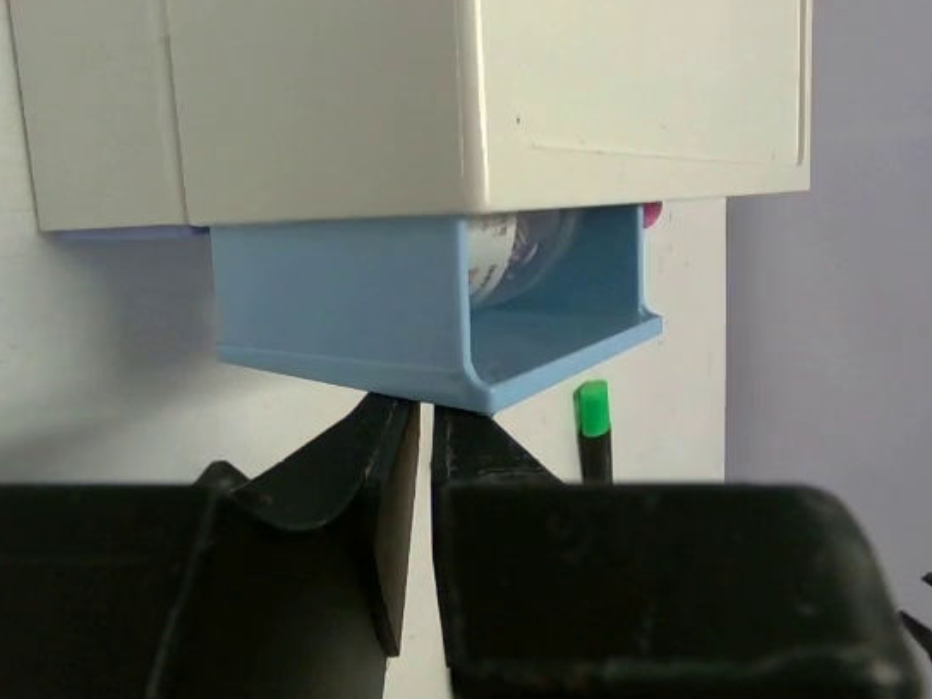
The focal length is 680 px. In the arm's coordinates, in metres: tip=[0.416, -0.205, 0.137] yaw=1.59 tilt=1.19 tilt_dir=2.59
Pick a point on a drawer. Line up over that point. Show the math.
Drawer: pixel (414, 316)
Going straight down, the gripper lands at: (138, 355)
Error right in the picture: about -0.031 m (measured parallel to the ground, though from here the point appears right of the landing spot)
Error up in the picture: about 0.014 m
Picture right, in the arm's axes = (cos(yaw), sin(yaw)) = (cos(1.59), sin(1.59)) = (-0.019, 1.000)
Picture up, in the arm's axes = (-sin(yaw), cos(yaw)) = (-1.000, -0.019)
Move = error right * picture right + error up * picture up = -0.031 * (-0.019, 1.000) + 0.014 * (-1.000, -0.019) = (-0.013, -0.031) m
Target = tip + move = (0.416, -0.205) + (-0.013, -0.031) = (0.403, -0.236) m
Distance to move = sqrt((-0.013)^2 + (-0.031)^2) = 0.034 m
Lined up before moving (within 0.02 m)? 0.034 >= 0.02, so no
